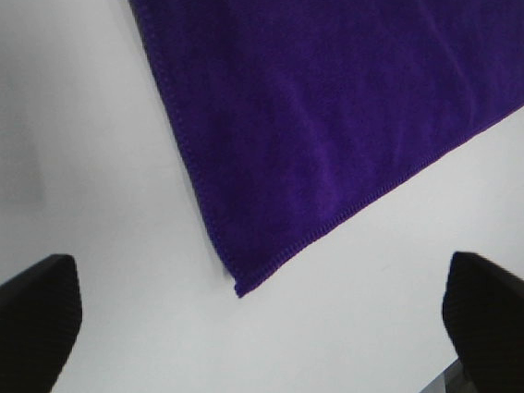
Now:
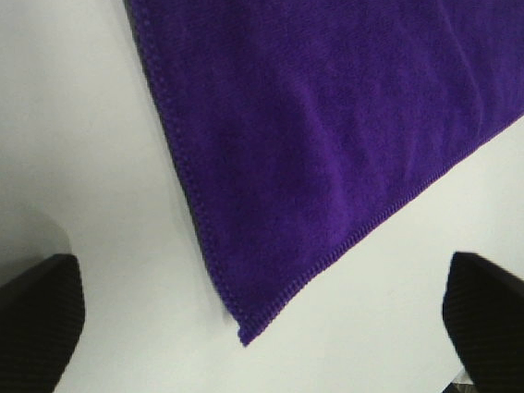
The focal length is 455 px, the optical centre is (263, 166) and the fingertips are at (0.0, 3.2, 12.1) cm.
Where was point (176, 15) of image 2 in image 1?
[176, 28]
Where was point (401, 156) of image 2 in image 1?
[389, 143]
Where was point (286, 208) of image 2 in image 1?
[277, 186]
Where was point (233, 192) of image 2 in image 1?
[229, 171]
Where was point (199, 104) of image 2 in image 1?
[197, 99]
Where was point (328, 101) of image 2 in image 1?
[313, 95]
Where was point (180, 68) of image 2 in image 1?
[181, 70]
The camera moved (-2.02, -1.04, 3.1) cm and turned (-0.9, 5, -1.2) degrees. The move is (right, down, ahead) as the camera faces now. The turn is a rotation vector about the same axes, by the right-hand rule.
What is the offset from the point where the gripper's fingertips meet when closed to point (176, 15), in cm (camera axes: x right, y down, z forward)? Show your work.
Match in image 1: (176, 28)
Lens distortion: small
With the camera's turn undone = (176, 28) rotated by (0.9, -5, 1.2) degrees = (137, 15)
Disparity in x = 137 − 176 = -39 px
Pixels from centre = 137 − 263 = -126 px
Depth = (focal length × move right − pixels from centre × move ahead) ÷ disparity = (455 × (-2.02) − (-126) × 3.1) ÷ (-39) = (-919.1 − (-390.6)) ÷ (-39) = -528.5 ÷ (-39) = 13.6 cm
Right of the camera = (x − centre x) × depth ÷ focal length = (176 − 263) × 13.6 ÷ 455 = -2.6 cm
Down from the camera = (y − centre y) × depth ÷ focal length = (15 − 166) × 13.6 ÷ 455 = -4.5 cm
From the fingertips = (right, down, depth) − fingertips = (-2.6, -4.5, 13.6) − (0.0, 3.2, 12.1) = (-2.6, -7.7, 1.5) cm
Would closing now pinch that exact spot? no
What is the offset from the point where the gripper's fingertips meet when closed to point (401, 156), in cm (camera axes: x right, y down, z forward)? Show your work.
Match in image 1: (389, 143)
Lens distortion: small
With the camera's turn undone = (389, 143) rotated by (0.9, -5, 1.2) degrees = (348, 139)
Disparity in x = 348 − 401 = -53 px
Pixels from centre = 348 − 263 = 85 px
Depth = (focal length × move right − pixels from centre × move ahead) ÷ disparity = (455 × (-2.02) − 85 × 3.1) ÷ (-53) = (-919.1 − 263.5) ÷ (-53) = -1182.6 ÷ (-53) = 22.3 cm
Right of the camera = (x − centre x) × depth ÷ focal length = (401 − 263) × 22.3 ÷ 455 = 6.8 cm
Down from the camera = (y − centre y) × depth ÷ focal length = (156 − 166) × 22.3 ÷ 455 = -0.5 cm
From the fingertips = (right, down, depth) − fingertips = (6.8, -0.5, 22.3) − (0.0, 3.2, 12.1) = (6.8, -3.7, 10.2) cm
Would closing now pinch that exact spot? no
